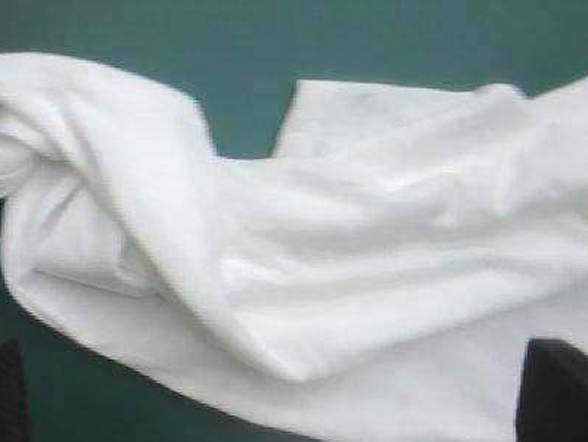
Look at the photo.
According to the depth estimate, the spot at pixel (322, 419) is 331 millimeters from the camera.
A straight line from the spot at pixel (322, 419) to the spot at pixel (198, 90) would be 167 millimeters long.
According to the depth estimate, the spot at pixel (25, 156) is 324 millimeters from the camera.
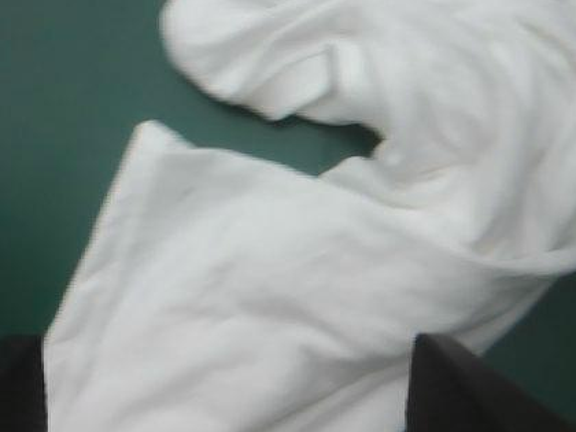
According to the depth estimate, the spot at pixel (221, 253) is 306 millimeters from the camera.
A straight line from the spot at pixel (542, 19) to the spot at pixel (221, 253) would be 170 millimeters long.
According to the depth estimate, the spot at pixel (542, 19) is 301 millimeters from the camera.
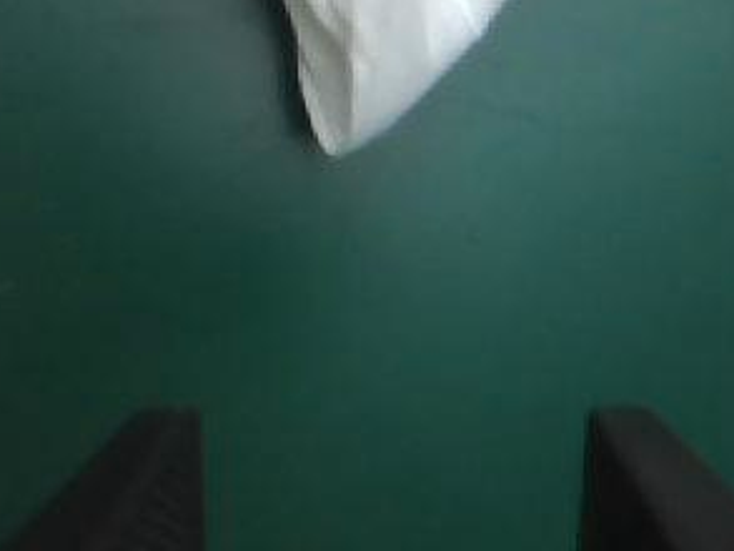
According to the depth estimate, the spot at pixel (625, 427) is 112 millimeters from the camera.
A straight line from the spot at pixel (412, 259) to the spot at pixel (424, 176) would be 16 millimeters long.
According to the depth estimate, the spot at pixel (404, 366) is 236 millimeters from the camera.
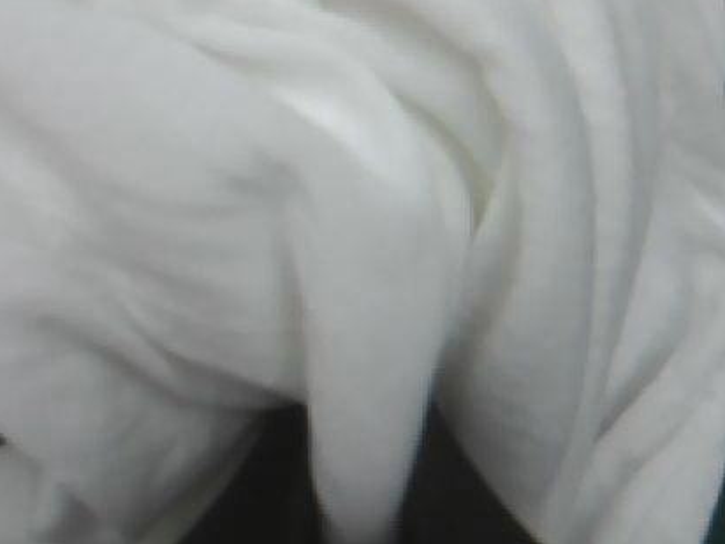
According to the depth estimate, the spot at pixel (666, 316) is 151 millimeters from the camera.
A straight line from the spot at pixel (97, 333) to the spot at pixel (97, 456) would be 17 millimeters long.
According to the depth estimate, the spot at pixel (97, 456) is 121 millimeters from the camera.
